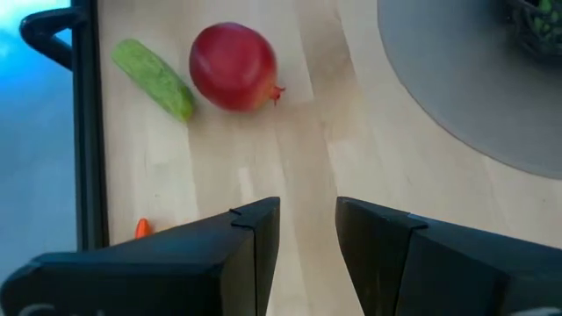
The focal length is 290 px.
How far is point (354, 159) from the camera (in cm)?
27.9
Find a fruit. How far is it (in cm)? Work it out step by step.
Pixel: (234, 67)
Endpoints: (220, 23), (246, 112)
Size in pixels = √((246 - 220)² + (112 - 23)²) = 93 px
Real size ≈ 8.1 cm
Distance from the camera = focal length × real size / size in pixels = 290 × 8.1 / 93 = 25.3 cm
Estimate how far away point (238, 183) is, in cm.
28.9
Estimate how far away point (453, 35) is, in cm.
29.1
